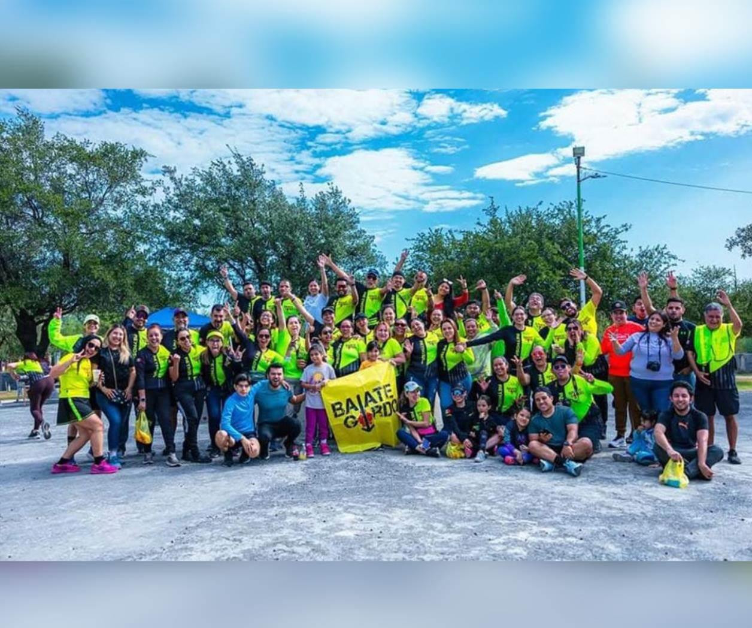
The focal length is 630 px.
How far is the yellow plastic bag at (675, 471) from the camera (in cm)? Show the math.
Opposite edges: (658, 479), (688, 479)
Actual size ≈ 24.5 cm
Apparent size = 688 − 658 = 30 px
Depth = focal length × actual size ÷ apparent size = 630 × 24.5 ÷ 30 = 514.5 cm
